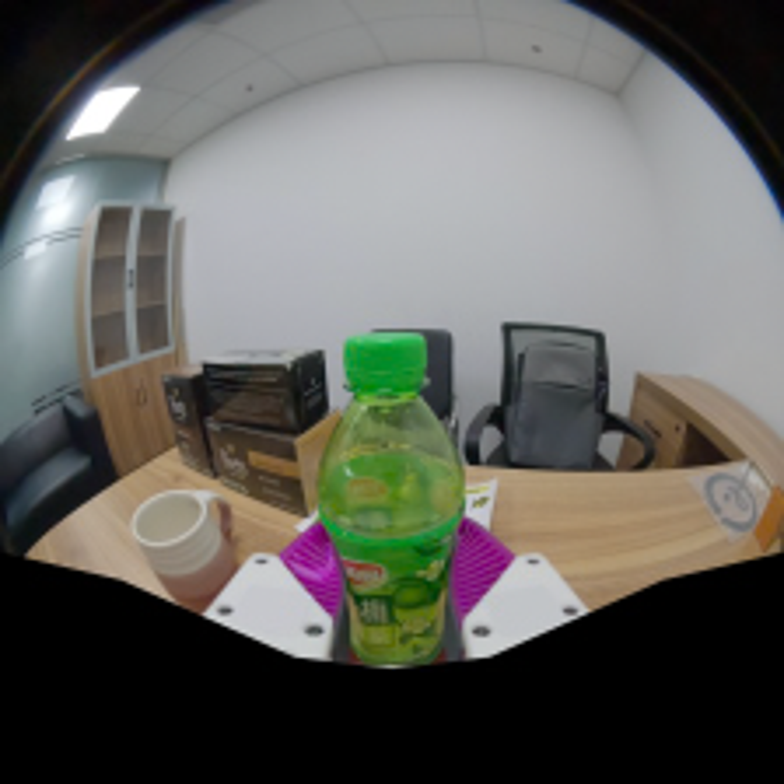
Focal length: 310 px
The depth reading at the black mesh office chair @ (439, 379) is 118 cm.
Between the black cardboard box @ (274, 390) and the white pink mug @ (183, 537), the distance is 16 cm.
